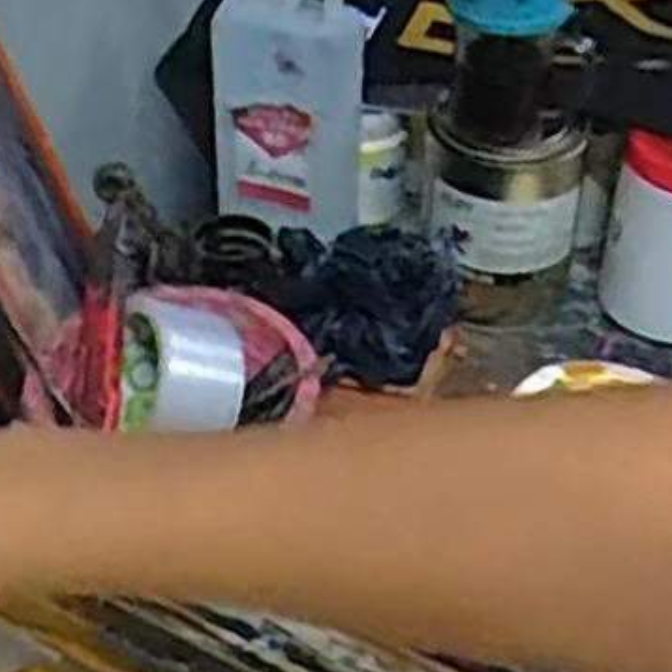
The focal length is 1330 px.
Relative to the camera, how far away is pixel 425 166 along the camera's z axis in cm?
104.1

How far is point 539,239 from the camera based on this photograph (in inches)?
35.97

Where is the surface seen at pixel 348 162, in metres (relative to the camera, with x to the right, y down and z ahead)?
(0.009, -0.131, 1.004)

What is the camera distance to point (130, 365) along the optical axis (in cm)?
75.3

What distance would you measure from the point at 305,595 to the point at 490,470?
0.061m

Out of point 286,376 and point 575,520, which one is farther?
point 286,376

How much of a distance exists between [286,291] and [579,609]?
49.4cm

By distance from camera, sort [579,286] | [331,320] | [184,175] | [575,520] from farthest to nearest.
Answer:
[184,175]
[579,286]
[331,320]
[575,520]

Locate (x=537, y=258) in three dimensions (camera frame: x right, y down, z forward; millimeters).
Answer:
(138, -54, 923)

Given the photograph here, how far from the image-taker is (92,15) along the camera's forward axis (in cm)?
95.7

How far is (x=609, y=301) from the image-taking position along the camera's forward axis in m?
1.044

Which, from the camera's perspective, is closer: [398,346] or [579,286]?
[398,346]

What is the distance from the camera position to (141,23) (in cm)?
101.8

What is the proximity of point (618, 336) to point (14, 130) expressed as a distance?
0.443 m

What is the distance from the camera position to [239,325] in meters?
0.751

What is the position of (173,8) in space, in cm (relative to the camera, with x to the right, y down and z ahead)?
(-12.9, -26.2, 104.8)

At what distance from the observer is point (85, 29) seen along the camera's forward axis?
96.0 cm

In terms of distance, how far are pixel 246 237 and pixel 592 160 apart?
0.822 ft

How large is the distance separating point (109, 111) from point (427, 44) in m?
0.254

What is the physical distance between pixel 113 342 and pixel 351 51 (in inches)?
12.48

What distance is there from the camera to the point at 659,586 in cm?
32.0

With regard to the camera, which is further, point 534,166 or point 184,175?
point 184,175

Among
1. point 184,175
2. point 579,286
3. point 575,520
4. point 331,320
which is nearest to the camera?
point 575,520
